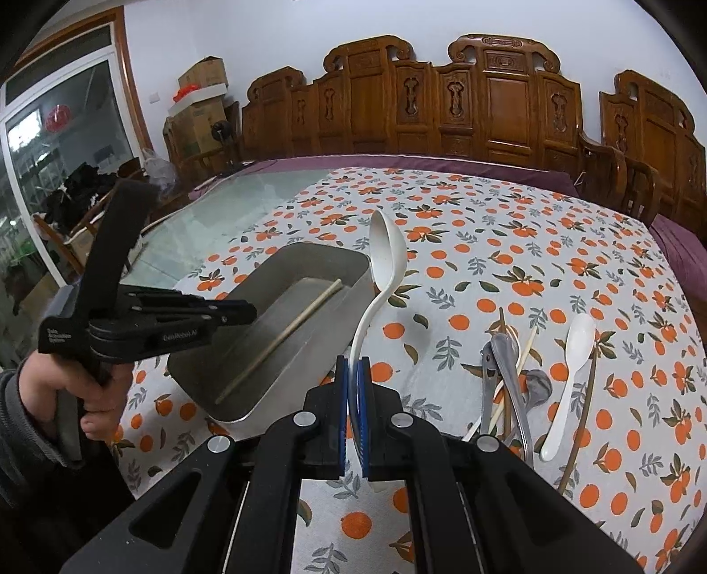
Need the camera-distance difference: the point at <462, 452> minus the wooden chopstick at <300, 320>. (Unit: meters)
-0.223 m.
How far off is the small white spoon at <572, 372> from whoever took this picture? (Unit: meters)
0.182 m.
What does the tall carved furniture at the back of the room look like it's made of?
It looks like it's made of dark brown wood.
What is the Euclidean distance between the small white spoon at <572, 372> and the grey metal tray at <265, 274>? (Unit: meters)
0.337 m.
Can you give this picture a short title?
Sorting utensils at the table
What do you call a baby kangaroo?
A joey
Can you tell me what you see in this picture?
I see my gripper with a white spoon over a table covered in an orange fruit-patterned cloth, with a grey tray on the left, some utensils on the right and a person's hand holding a black device.
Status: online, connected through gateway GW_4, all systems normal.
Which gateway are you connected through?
GW_4
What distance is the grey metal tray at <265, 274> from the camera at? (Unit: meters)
0.304 m.
